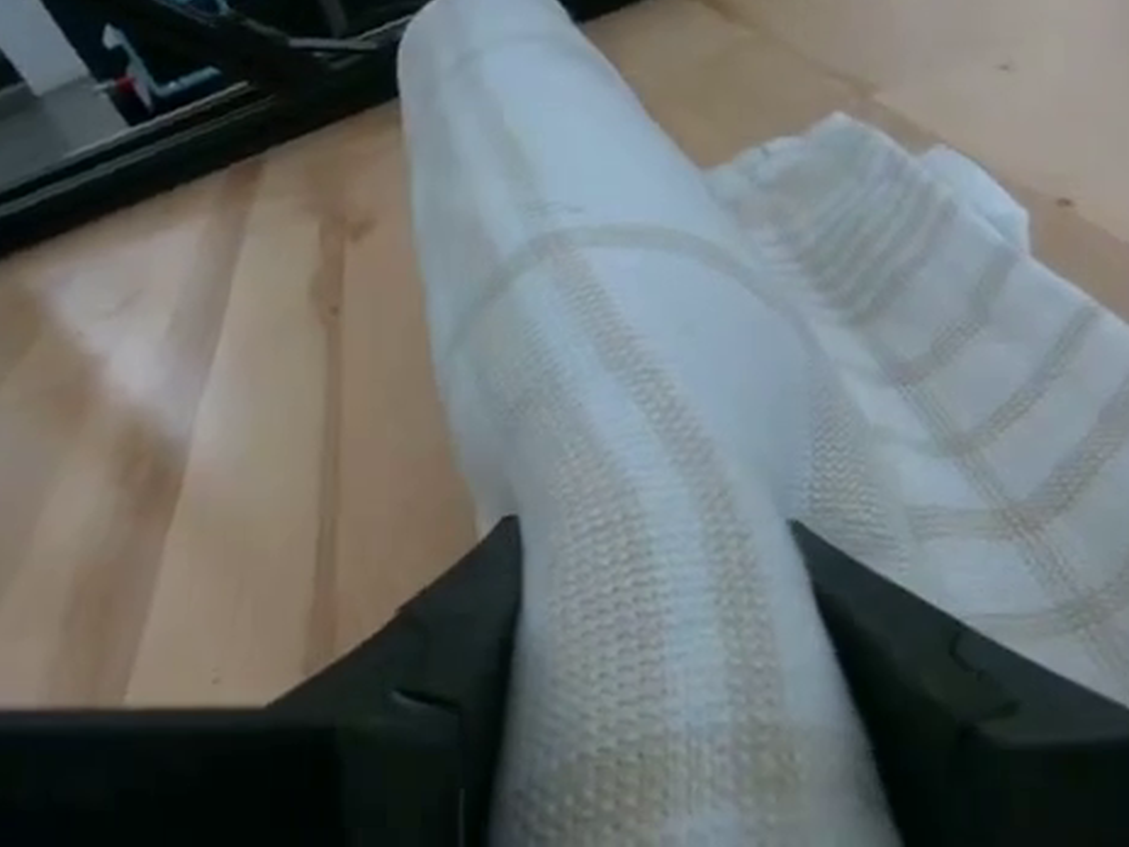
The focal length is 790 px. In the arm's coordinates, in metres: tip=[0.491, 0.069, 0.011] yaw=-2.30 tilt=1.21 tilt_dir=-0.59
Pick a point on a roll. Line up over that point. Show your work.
Roll: pixel (607, 458)
Going straight down, the gripper lands at: (662, 547)
Gap right in the image ≈ -0.001 m
Gap up in the image ≈ -0.003 m
Image right, in the arm's axes = (cos(yaw), sin(yaw)) = (cos(-2.30), sin(-2.30)) = (-0.666, -0.746)
Image up, in the arm's axes = (-sin(yaw), cos(yaw)) = (0.746, -0.666)
Move = gap right · image right + gap up · image up = -0.001 · (-0.666, -0.746) + (-0.003) · (0.746, -0.666) = (-0.002, 0.003) m
New position = tip + move = (0.491, 0.069) + (-0.002, 0.003) = (0.489, 0.072) m
Distance to move = √((-0.002)² + 0.003²) = 0.004 m
Lined up before the move (within 0.02 m)? 0.004 < 0.02, so yes
